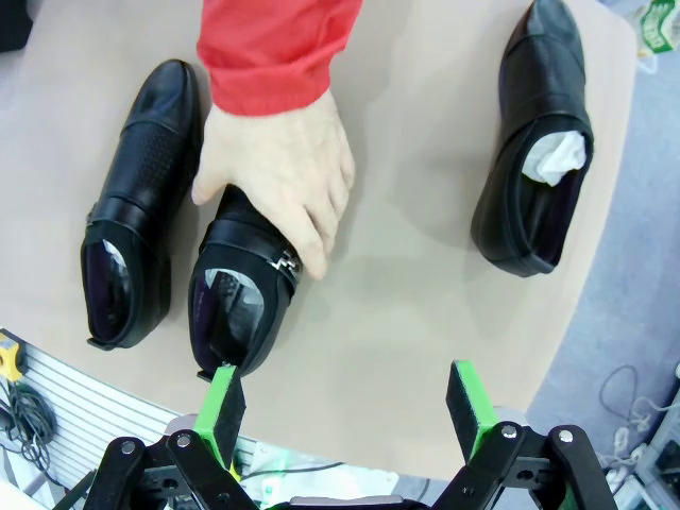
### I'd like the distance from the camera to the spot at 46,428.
0.593 metres

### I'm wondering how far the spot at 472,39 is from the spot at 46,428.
0.977 metres

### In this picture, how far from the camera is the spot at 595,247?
0.347 metres

